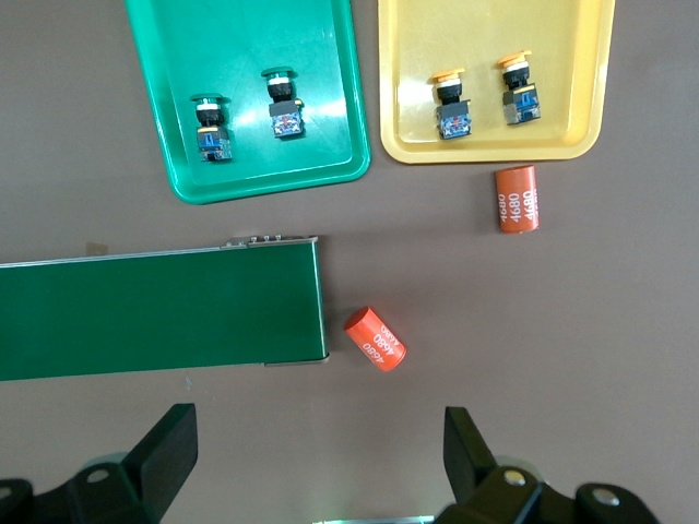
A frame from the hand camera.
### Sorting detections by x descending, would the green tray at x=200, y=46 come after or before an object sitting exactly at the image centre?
after

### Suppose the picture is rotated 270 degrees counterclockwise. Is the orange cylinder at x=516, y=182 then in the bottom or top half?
bottom

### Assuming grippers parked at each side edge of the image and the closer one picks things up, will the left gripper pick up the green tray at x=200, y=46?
yes

